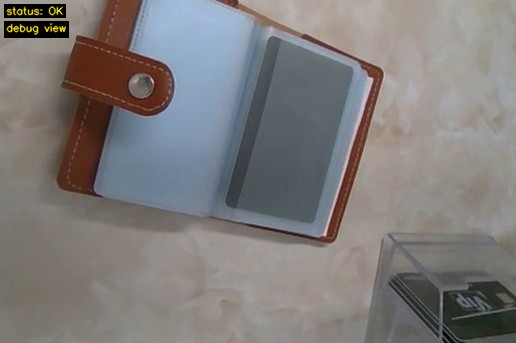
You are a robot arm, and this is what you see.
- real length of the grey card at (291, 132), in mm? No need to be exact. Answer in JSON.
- {"result_mm": 86}
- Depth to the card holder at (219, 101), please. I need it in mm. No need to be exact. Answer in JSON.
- {"result_mm": 229}
